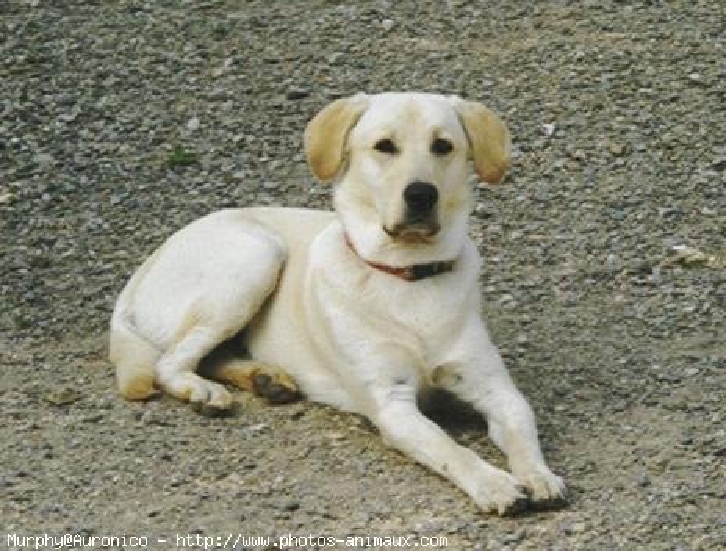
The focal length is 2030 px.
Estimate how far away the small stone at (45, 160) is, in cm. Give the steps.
Edge pixels: (32, 160), (55, 160)
Actual size ~ 11.7 cm
Apparent size = 55 - 32 = 23 px
Distance from the camera = focal length * actual size / apparent size = 2030 * 11.7 / 23 = 1032.7 cm
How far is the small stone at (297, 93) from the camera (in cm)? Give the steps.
Edge pixels: (285, 95), (309, 92)
Actual size ~ 12.3 cm
Apparent size = sqrt((309 - 285)**2 + (95 - 92)**2) = 24 px
Distance from the camera = focal length * actual size / apparent size = 2030 * 12.3 / 24 = 1040.4 cm
